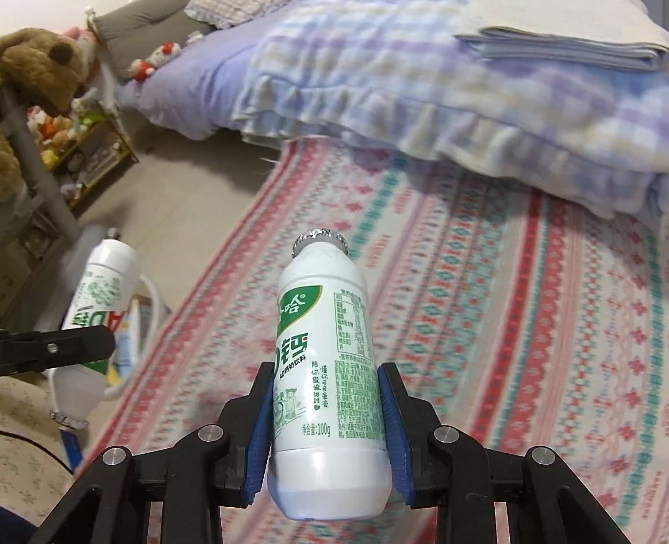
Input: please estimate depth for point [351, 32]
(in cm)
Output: ~26.3 cm
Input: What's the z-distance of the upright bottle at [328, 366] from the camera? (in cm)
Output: ~9.5 cm
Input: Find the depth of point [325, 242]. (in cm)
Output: ~14.3 cm
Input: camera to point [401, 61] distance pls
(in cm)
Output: ~24.6 cm
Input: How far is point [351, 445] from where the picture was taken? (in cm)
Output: ~7.9 cm
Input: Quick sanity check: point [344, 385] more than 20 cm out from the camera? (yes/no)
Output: No
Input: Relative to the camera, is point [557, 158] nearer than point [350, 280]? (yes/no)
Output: No
